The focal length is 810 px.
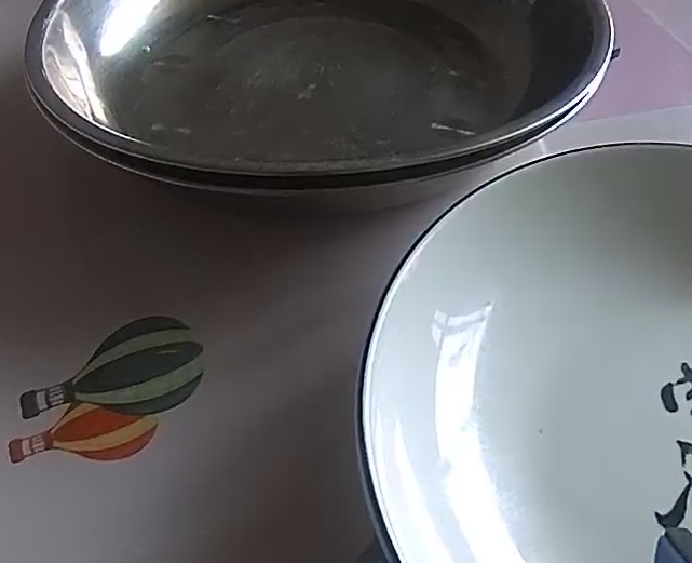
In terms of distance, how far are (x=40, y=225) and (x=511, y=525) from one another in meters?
0.170

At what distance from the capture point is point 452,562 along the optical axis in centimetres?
14.8

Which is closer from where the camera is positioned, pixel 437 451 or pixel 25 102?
pixel 437 451

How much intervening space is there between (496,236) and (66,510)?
125 mm

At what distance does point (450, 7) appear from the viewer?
1.018ft

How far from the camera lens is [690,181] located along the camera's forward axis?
0.694 feet

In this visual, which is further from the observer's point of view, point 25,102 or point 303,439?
point 25,102

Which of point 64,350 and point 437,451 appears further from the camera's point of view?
point 64,350

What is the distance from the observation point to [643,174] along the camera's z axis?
0.211 m

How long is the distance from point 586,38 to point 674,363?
0.121 m

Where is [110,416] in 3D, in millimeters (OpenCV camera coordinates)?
(-61, 33, 198)

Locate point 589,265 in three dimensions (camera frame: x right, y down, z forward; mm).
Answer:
(64, -5, 206)

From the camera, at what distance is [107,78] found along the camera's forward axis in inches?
10.65

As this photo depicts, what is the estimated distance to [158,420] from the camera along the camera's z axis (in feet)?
0.647

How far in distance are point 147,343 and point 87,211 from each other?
0.193 ft

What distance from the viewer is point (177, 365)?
0.208 meters

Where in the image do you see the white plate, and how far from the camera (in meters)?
(638, 378), 0.191 meters

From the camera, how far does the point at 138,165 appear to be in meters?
0.207
